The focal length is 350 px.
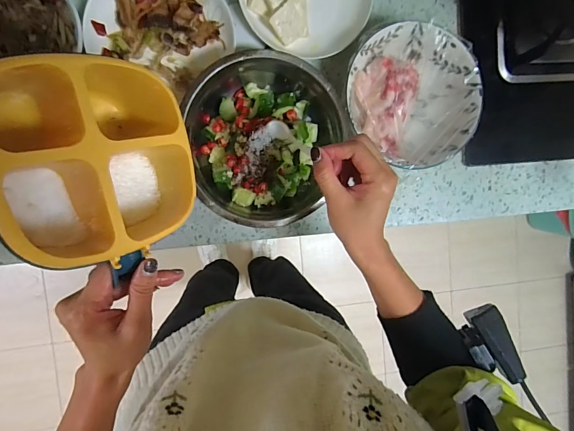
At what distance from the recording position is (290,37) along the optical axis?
0.446 m

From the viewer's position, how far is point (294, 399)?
0.251 m

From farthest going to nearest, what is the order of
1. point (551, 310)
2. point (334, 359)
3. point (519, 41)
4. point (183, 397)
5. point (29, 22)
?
point (551, 310), point (519, 41), point (29, 22), point (334, 359), point (183, 397)

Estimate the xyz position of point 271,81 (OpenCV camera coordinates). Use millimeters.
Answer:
(-21, -181, 473)

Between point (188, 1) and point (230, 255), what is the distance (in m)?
0.952

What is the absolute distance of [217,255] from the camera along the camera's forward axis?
1.227m

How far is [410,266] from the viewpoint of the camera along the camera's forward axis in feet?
4.767

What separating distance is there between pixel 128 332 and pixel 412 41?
0.461 metres

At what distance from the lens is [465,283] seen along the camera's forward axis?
5.018ft

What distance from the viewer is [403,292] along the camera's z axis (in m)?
0.339

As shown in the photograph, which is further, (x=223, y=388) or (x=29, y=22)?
(x=29, y=22)

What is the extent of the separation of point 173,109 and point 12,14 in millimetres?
291

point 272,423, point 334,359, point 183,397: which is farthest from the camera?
point 334,359

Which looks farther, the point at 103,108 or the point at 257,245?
the point at 257,245

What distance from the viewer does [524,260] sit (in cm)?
146.8

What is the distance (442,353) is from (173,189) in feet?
1.011

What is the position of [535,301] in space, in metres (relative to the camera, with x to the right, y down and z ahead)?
(1.060, 0.368, 1.494)

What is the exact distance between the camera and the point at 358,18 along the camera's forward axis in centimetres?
45.8

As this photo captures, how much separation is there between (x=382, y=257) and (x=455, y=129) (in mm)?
229

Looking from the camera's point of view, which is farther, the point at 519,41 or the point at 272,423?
the point at 519,41

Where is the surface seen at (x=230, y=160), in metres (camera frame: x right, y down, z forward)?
(-0.071, -0.069, 0.437)

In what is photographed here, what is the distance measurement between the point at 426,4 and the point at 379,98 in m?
0.169

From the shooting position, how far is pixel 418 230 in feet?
4.668
